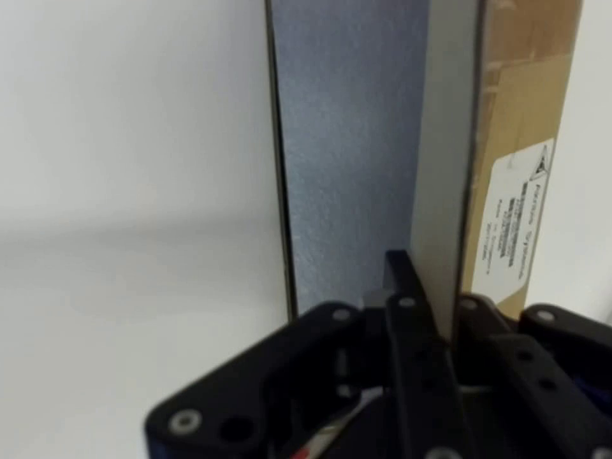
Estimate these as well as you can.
Estimate how far from the lens point column 194, row 386 is. Answer in a sentence.
I'd estimate 9.5 centimeters.
Depth of point column 136, row 323 from the viewer? Answer in a sentence.
I'd say 27.5 centimeters.
Is point column 127, row 42 set back farther from the camera than point column 203, row 234? Yes or no?
No.
Looking at this photo, what's the depth of point column 600, row 422? Answer in a sentence.
Its depth is about 7.4 centimeters.
Judging by depth only, is point column 30, row 48 nearer to the viewer than point column 103, row 330? Yes or no?
Yes.
What is the distance between point column 203, row 234 and point column 127, row 42, measured point to point? Tell me briefly.
Straight line: 9.9 centimeters.
how far away is point column 194, row 386 from point column 30, row 48
Answer in a sentence.
It comes to 18.5 centimeters.
